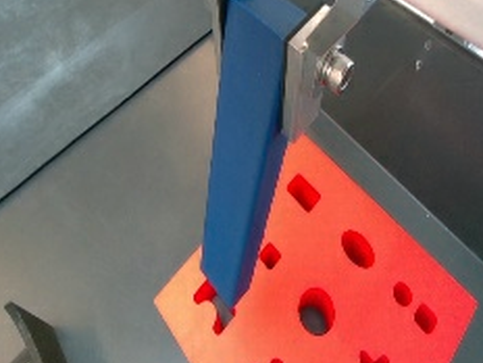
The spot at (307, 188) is 38 mm above the table.
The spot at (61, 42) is 72 mm above the table.
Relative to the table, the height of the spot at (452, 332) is 49 mm.
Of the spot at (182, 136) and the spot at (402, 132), the spot at (182, 136) is lower.
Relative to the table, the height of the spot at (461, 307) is 50 mm.
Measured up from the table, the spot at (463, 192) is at 41 mm.
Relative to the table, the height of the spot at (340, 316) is 49 mm.
